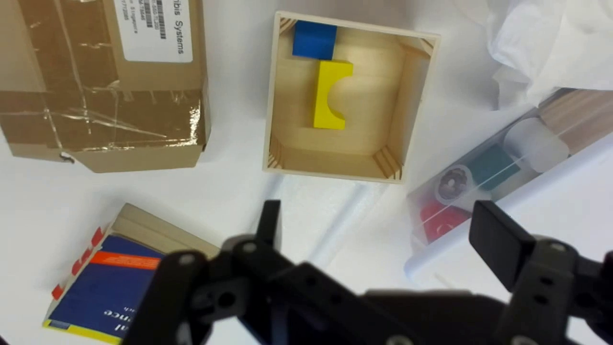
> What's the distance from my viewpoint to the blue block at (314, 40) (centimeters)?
31.3 cm
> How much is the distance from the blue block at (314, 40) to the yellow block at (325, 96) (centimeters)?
5.4 cm
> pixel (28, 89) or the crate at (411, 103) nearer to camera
Pixel (28, 89)
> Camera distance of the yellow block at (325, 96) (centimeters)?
34.5 cm
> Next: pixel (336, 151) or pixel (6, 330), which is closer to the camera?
Pixel (336, 151)
